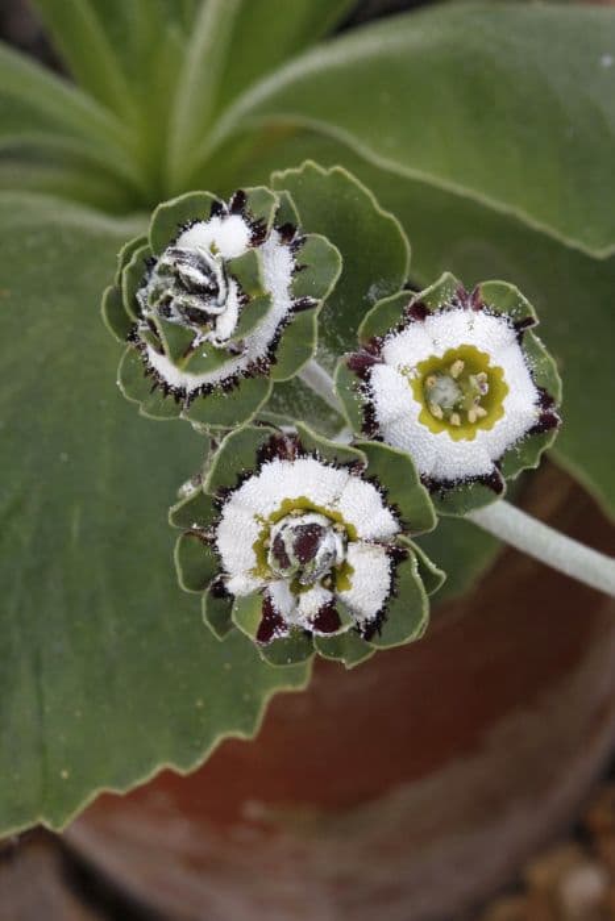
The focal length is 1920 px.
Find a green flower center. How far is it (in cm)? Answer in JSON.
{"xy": [458, 392], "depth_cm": 19.5}
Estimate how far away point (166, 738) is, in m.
0.260
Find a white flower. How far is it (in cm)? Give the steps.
Position in the image: (454, 384)
Edge pixels: (420, 295), (494, 490)
Apparent size = √((494 - 420)² + (490 - 295)²) = 209 px
Real size ≈ 2.1 cm
Depth = focal length · real size / apparent size = 1920 · 2.1 / 209 = 19.3 cm
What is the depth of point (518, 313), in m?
0.196
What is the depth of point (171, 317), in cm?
18.1
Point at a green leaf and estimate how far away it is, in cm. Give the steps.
Position in the image: (354, 245)
Edge pixels: (333, 169), (354, 345)
Apparent size = √((354 - 333)² + (345 - 169)²) = 177 px
Real size ≈ 2.1 cm
Depth = focal length · real size / apparent size = 1920 · 2.1 / 177 = 22.8 cm
